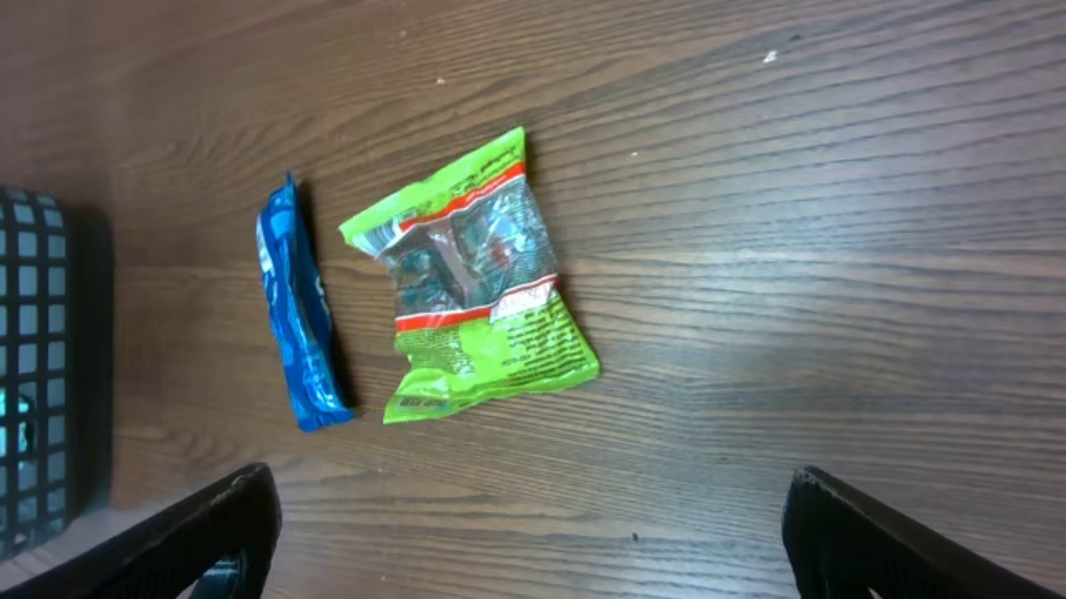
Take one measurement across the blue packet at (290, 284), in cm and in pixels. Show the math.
Physical span: about 18.3 cm
Opposite edges: (269, 199), (327, 425)
Span in the image = sqrt((327 - 269)^2 + (425 - 199)^2) = 233 px
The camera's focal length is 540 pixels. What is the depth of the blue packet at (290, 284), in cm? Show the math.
Depth = focal length * physical span / span in the image = 540 * 18.3 / 233 = 42.4 cm
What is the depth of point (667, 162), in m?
0.316
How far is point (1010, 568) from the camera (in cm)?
24.8
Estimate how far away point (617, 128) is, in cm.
32.9
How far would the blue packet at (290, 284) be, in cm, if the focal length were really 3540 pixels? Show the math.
Depth = focal length * physical span / span in the image = 3540 * 18.3 / 233 = 278.0 cm
